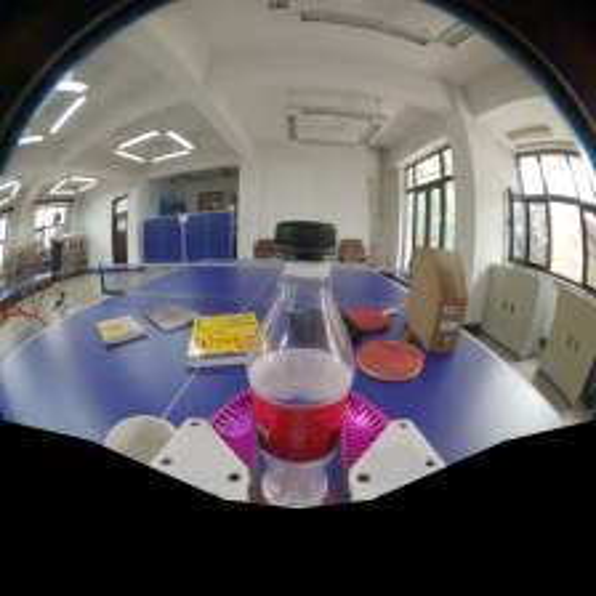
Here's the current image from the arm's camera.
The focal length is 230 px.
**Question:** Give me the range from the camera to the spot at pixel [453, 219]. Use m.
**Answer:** 3.37 m

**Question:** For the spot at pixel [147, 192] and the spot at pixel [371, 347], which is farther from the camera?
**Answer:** the spot at pixel [147, 192]

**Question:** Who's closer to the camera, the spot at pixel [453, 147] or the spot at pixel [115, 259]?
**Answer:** the spot at pixel [453, 147]

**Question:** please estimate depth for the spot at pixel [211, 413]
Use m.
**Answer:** 0.32 m

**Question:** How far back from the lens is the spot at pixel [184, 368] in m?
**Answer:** 0.43 m

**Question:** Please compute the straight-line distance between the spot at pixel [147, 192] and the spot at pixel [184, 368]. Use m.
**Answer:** 8.25 m

